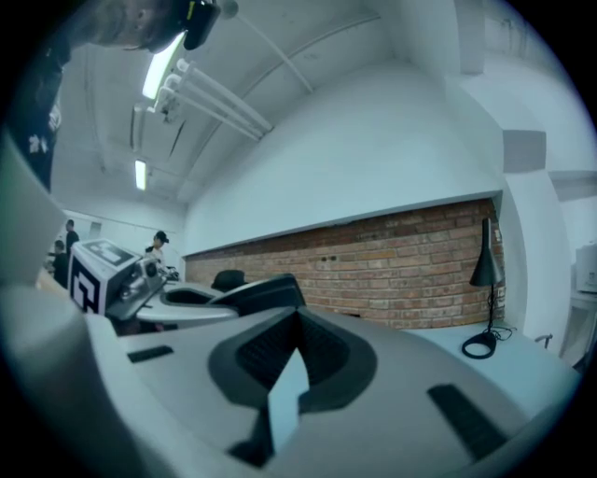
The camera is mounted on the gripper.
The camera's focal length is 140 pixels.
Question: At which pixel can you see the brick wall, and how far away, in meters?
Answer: <400, 271>, 0.665 m

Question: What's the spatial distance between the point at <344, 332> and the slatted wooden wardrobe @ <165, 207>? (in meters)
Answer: I don't see a slatted wooden wardrobe.

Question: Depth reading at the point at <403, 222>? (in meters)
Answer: That's 0.692 m.

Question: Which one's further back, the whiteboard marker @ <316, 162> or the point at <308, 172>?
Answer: I'd need a view that shows the whiteboard marker, and this one doesn't.

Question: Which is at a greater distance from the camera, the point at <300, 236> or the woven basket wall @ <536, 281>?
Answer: I can't see the woven basket wall here.

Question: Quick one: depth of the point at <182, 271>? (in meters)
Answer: 3.178 m.

